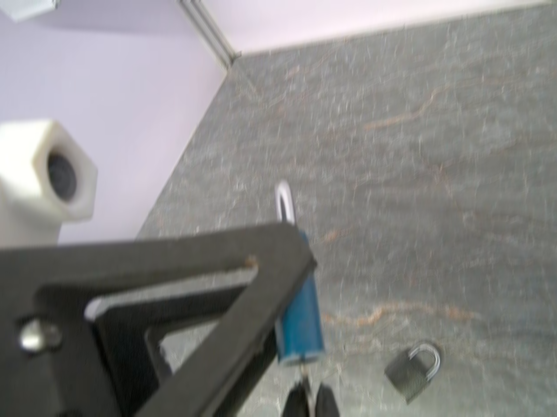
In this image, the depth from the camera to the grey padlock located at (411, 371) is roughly 10.9 inches.
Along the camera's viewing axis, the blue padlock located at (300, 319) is 3.3 inches out.
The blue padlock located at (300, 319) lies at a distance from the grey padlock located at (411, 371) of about 9.3 inches.
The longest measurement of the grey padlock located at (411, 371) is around 2.3 inches.
